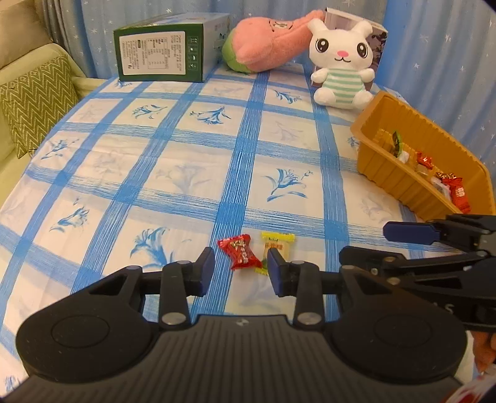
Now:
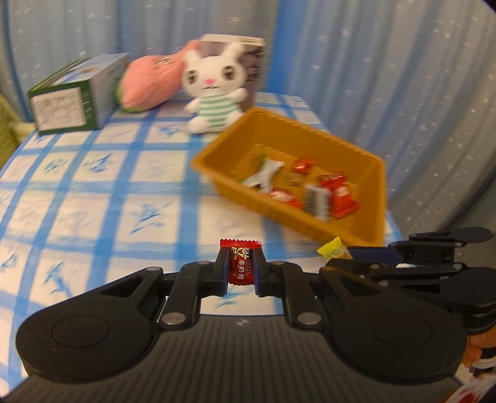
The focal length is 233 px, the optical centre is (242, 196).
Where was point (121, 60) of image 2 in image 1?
[225, 18]
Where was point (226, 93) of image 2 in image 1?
[357, 70]
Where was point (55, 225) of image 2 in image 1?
[151, 178]
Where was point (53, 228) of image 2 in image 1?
[148, 181]
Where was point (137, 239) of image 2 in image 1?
[276, 209]
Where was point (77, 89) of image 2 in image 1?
[182, 33]
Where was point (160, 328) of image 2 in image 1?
on the gripper
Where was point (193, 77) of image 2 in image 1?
[323, 46]
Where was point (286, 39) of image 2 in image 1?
[391, 32]
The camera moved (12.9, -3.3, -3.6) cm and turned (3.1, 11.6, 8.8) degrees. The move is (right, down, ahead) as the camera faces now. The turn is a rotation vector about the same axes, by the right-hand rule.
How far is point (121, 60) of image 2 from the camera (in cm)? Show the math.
In image 1: (225, 18)
Lens distortion: too large to triangulate
Depth by eye: about 49.4 cm
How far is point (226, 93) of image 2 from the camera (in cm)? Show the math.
In image 1: (357, 70)
Lens distortion: too large to triangulate
Depth by eye: about 41.8 cm
